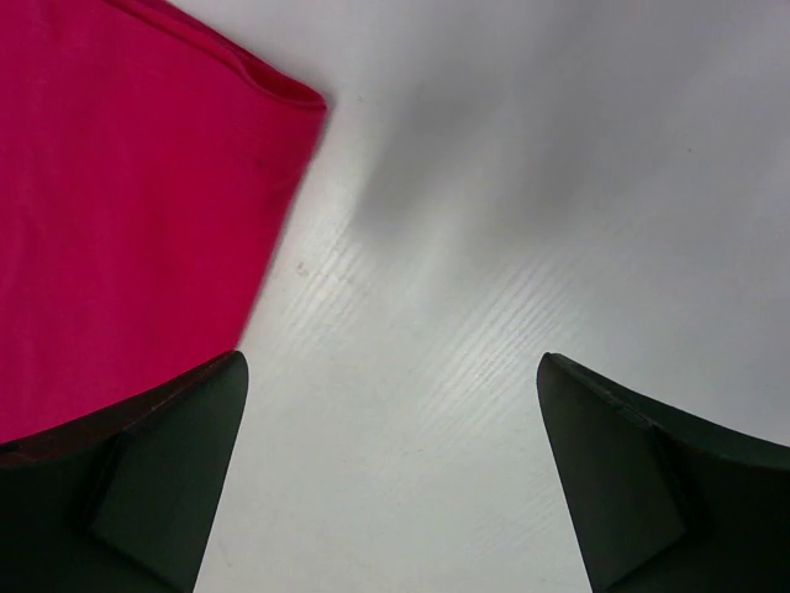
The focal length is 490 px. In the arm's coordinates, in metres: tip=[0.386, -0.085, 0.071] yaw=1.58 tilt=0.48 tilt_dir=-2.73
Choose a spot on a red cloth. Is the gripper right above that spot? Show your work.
Red cloth: pixel (157, 147)
Spot straight below the gripper: (415, 278)
Gap right in the image ≈ -0.112 m
Gap up in the image ≈ 0.051 m
Image right, in the arm's axes = (cos(yaw), sin(yaw)) = (cos(1.58), sin(1.58)) = (-0.009, 1.000)
Image up, in the arm's axes = (-sin(yaw), cos(yaw)) = (-1.000, -0.009)
Move = gap right × image right + gap up × image up = -0.112 × (-0.009, 1.000) + 0.051 × (-1.000, -0.009) = (-0.050, -0.112) m
Target = tip + move = (0.386, -0.085) + (-0.050, -0.112) = (0.336, -0.197) m
Length of the move = √((-0.050)² + (-0.112)²) = 0.123 m
Lined up (within 0.02 m)? 0.123 ≥ 0.02, so no
